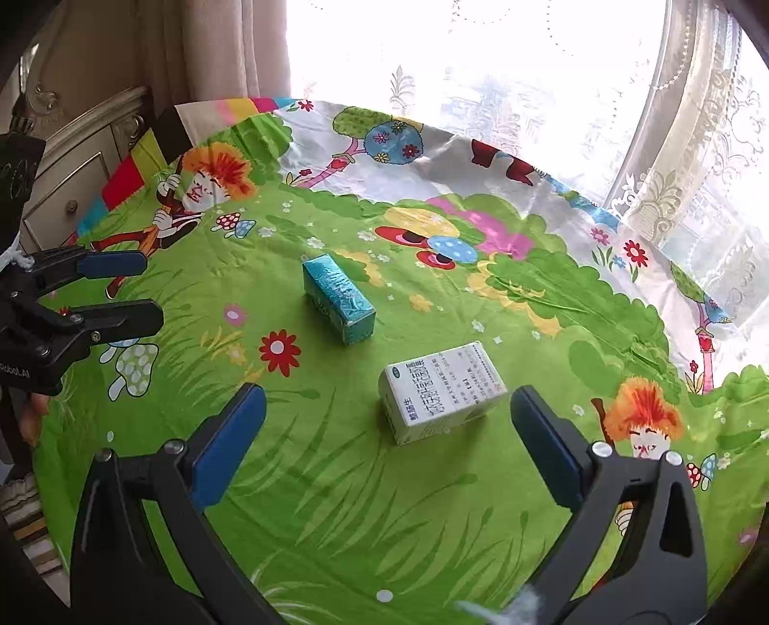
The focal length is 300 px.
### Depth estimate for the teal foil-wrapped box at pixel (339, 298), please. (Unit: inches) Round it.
8 inches

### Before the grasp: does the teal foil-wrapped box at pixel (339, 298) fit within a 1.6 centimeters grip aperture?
no

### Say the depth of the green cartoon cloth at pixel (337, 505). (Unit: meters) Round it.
0.15 meters

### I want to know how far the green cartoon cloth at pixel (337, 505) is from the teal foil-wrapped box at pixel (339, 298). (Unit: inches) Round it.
6 inches

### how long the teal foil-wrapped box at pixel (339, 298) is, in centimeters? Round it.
8 centimeters

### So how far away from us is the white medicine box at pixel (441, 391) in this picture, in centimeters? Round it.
16 centimeters

